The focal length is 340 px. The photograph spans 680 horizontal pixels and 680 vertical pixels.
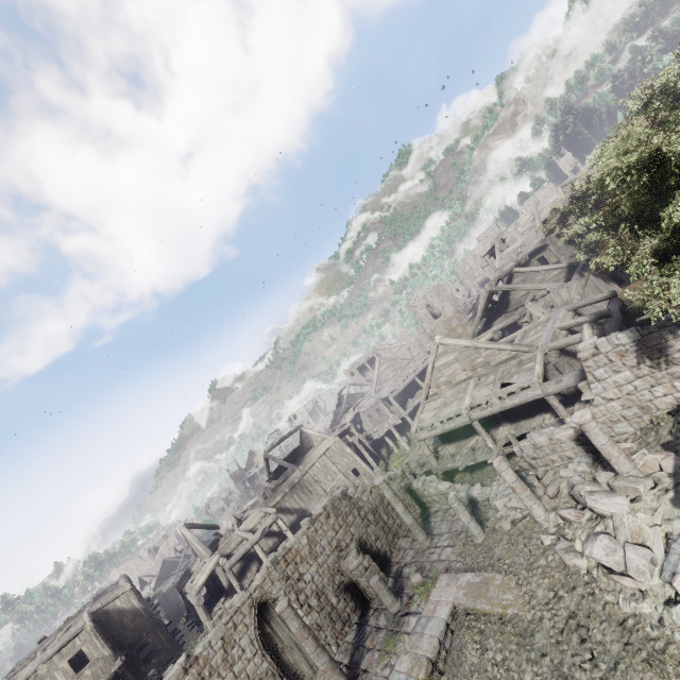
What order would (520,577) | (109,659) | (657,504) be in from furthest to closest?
1. (109,659)
2. (520,577)
3. (657,504)

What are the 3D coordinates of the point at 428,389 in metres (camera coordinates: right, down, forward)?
(5.91, 3.29, 22.66)

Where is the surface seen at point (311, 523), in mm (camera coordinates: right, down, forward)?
(-1432, 9324, 17297)

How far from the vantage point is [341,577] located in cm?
1672

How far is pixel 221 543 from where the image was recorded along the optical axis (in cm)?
2677

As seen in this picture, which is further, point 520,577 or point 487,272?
point 487,272

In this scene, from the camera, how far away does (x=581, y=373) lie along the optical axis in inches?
552

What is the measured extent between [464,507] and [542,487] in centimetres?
327

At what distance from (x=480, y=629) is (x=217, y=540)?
2379cm

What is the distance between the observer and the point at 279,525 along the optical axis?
2578 centimetres

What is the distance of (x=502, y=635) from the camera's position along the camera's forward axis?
1032 centimetres

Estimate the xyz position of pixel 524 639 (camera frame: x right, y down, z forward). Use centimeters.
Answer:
(533, 865, 984)

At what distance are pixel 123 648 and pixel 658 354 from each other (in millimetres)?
31461

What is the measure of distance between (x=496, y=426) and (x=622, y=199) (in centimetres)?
1367

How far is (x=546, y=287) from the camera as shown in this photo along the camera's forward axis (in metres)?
23.8

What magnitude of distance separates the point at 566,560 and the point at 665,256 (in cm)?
939

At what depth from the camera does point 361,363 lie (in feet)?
207

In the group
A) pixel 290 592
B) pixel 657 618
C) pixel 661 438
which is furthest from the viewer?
pixel 290 592

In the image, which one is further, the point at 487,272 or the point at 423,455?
the point at 487,272

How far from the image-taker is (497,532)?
560 inches

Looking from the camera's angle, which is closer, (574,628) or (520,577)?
(574,628)

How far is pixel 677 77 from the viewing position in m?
16.4

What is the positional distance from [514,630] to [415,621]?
4.56 metres
